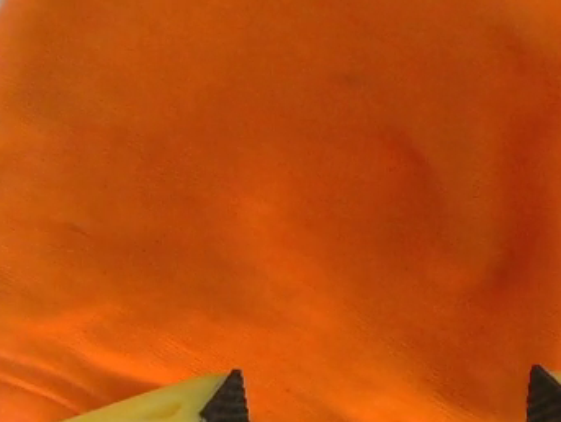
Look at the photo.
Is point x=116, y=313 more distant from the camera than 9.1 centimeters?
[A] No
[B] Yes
B
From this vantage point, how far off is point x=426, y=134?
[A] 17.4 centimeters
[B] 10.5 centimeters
B
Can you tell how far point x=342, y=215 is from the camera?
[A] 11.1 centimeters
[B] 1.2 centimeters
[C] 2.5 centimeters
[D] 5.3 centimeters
A
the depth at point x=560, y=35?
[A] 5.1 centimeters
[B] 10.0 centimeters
B
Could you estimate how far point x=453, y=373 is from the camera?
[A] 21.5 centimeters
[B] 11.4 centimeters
B
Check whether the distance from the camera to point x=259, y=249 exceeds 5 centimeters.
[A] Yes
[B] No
A
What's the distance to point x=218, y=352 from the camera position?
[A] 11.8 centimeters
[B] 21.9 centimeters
A
